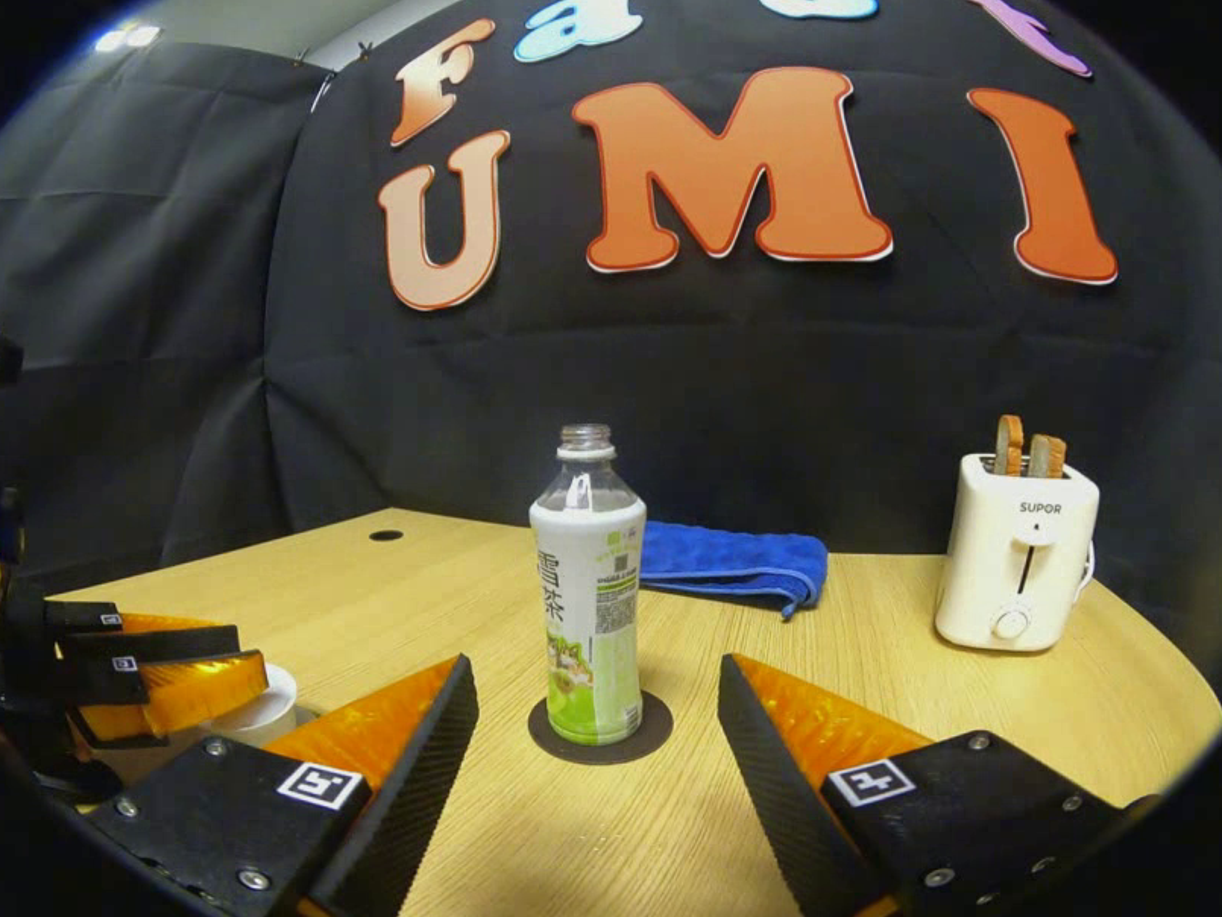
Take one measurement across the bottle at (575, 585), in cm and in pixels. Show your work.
Physical size ~ 4.6 cm
Opposite edges: (541, 585), (638, 585)
Size in pixels = 638 - 541 = 97 px
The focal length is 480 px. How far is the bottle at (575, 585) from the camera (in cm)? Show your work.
Depth = focal length * physical size / size in pixels = 480 * 4.6 / 97 = 22.8 cm
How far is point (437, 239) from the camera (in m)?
0.637
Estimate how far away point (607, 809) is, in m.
0.185
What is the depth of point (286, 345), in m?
0.791
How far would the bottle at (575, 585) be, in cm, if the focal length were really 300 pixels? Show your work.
Depth = focal length * physical size / size in pixels = 300 * 4.6 / 97 = 14.2 cm
